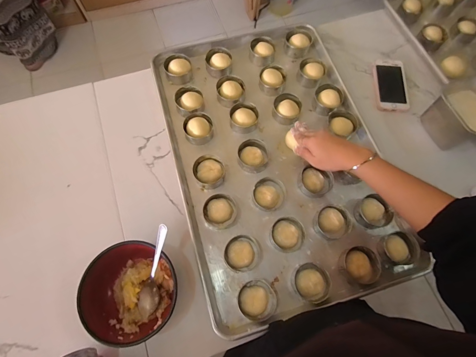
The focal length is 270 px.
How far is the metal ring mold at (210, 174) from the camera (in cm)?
53.7
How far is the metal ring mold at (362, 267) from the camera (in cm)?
48.4
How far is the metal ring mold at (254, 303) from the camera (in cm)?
46.2
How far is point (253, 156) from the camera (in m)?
0.541
